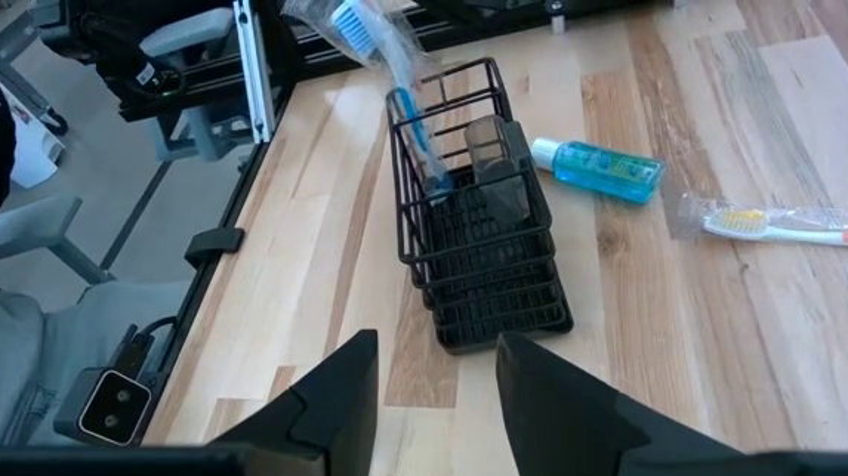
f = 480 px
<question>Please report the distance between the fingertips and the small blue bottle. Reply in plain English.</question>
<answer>About 27.0 cm from the small blue bottle.</answer>
